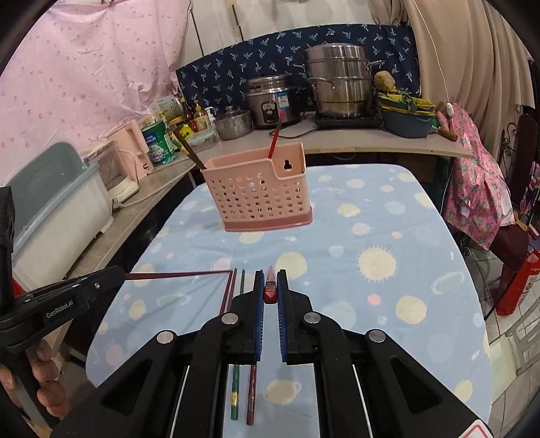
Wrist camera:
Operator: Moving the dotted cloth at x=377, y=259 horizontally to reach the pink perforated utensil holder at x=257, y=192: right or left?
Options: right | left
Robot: left
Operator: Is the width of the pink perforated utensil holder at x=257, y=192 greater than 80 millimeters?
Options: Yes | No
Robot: Yes
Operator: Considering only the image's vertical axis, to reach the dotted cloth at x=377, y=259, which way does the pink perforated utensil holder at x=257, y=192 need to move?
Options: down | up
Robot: down
